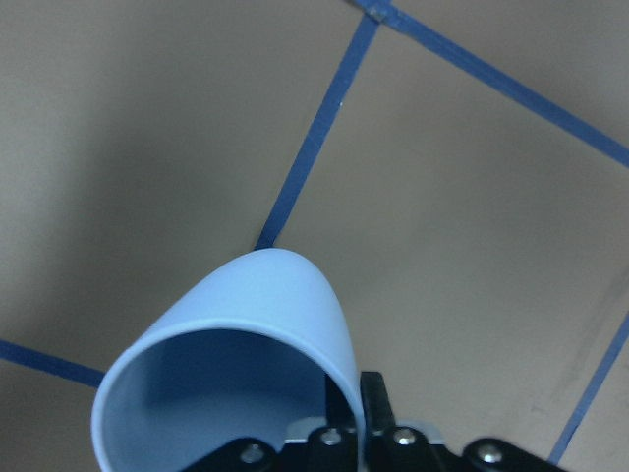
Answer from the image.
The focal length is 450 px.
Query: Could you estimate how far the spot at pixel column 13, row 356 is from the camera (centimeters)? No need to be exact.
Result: 23 centimeters, roughly.
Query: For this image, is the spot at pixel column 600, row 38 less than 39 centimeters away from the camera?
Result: yes
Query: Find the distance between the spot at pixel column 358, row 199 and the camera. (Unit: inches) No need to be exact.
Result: Maybe 10 inches.
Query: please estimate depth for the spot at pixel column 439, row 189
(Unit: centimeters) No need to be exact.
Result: The depth is 25 centimeters.
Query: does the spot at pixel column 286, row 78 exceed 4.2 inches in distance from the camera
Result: yes
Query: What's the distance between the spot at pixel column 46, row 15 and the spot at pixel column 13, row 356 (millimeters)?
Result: ~166 millimeters
